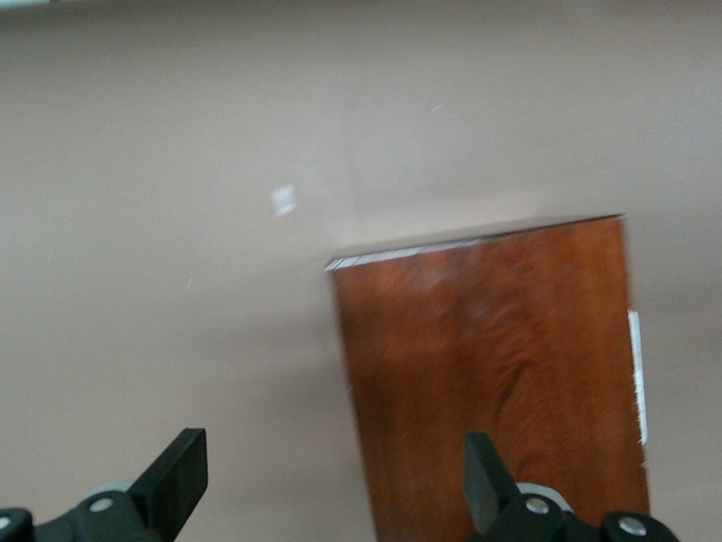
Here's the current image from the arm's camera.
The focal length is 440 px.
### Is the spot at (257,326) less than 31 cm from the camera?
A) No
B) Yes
A) No

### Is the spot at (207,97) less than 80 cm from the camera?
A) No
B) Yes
B) Yes

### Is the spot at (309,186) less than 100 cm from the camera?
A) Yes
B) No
A) Yes

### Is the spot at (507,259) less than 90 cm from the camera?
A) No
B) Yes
B) Yes

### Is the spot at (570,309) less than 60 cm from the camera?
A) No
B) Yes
B) Yes

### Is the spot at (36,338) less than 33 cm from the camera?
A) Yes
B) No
B) No

